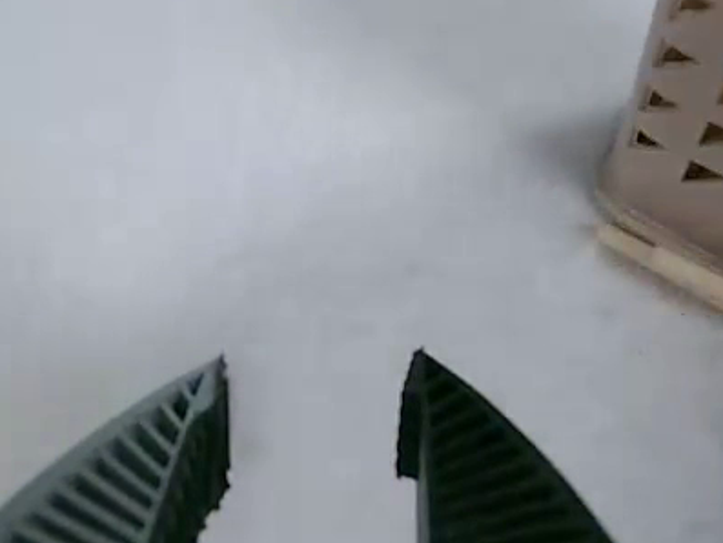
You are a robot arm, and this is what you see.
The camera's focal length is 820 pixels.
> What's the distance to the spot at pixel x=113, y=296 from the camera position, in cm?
24.2
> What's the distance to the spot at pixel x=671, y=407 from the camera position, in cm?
21.0
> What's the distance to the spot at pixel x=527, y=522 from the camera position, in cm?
9.7
